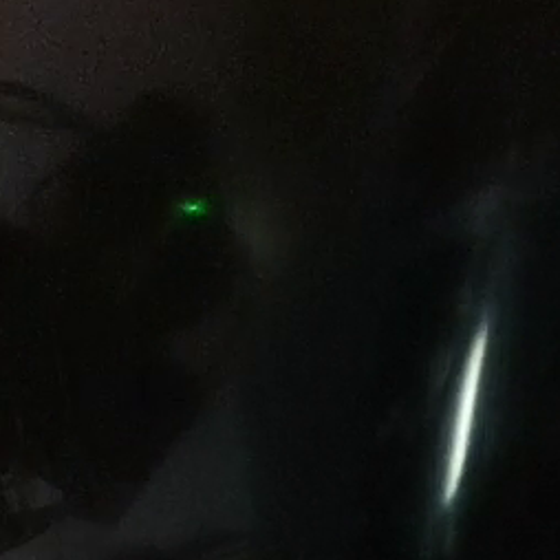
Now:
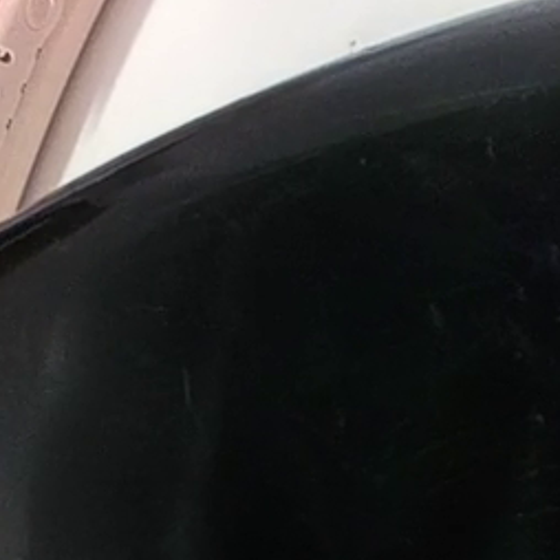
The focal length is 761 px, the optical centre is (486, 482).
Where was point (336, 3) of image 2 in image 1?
out of view
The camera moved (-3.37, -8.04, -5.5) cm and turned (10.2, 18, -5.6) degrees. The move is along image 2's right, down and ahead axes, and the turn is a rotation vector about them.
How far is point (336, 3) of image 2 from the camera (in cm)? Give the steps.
Same point in image 1: out of view, so can't triangulate
Depth by eye ~ 28.4 cm
